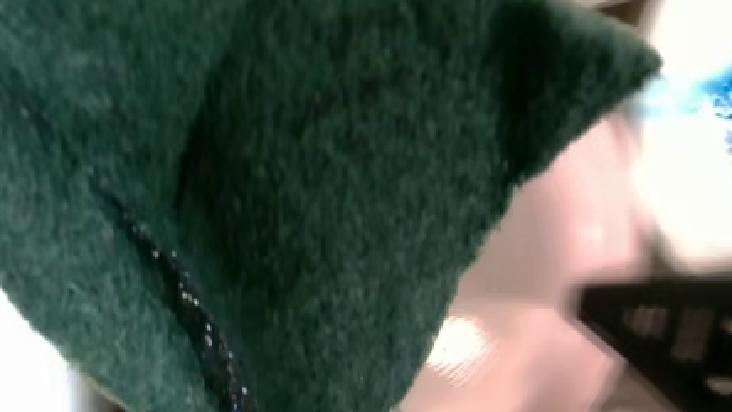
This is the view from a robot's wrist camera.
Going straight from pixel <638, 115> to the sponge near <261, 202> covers 20.4 cm.
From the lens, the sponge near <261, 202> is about 7.9 cm away.
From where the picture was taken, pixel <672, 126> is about 24.5 cm away.
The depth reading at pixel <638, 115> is 23.5 cm.
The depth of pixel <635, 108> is 23.3 cm.
